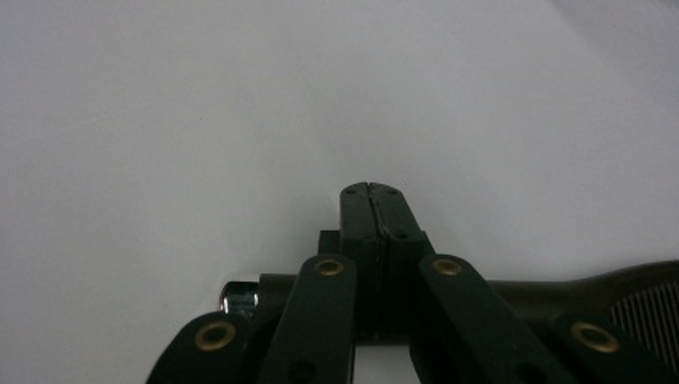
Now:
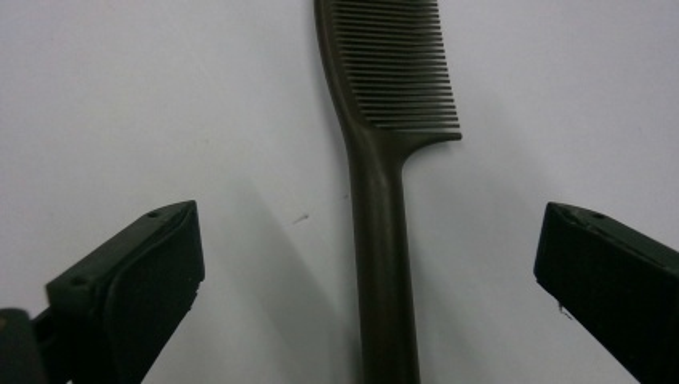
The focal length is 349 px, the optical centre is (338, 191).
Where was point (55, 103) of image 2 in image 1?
[193, 178]
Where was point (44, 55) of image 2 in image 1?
[191, 130]
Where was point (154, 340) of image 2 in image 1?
on the gripper
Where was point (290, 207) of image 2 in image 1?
hidden
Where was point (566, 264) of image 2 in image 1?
on the gripper
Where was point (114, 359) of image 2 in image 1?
on the gripper
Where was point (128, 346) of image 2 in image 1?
on the gripper
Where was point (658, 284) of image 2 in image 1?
on the gripper
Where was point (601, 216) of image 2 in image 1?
on the gripper
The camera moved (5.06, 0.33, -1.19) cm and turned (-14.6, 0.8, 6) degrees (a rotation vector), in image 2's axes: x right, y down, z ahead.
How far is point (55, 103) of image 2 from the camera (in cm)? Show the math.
Match in image 1: (193, 178)
Lens distortion: small
With the camera's turn undone = (193, 178) rotated by (14.6, -0.8, -6) degrees = (176, 102)
Disparity in x = 176 - 55 = 121 px
Pixels from centre = 176 - 338 = -162 px
Depth = (focal length * move right - pixels from centre * move ahead) / disparity = (349 * 5.06 - (-162) * (-1.19)) / 121 = (1765.94 - 192.78) / 121 = 1573.16 / 121 = 13.0 cm
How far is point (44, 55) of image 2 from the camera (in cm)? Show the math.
Match in image 1: (191, 130)
Lens distortion: small
With the camera's turn undone = (191, 130) rotated by (14.6, -0.8, -6) degrees = (163, 49)
Disparity in x = 163 - 44 = 119 px
Pixels from centre = 163 - 338 = -175 px
Depth = (focal length * move right - pixels from centre * move ahead) / disparity = (349 * 5.06 - (-175) * (-1.19)) / 119 = (1765.94 - 208.25) / 119 = 1557.69 / 119 = 13.1 cm
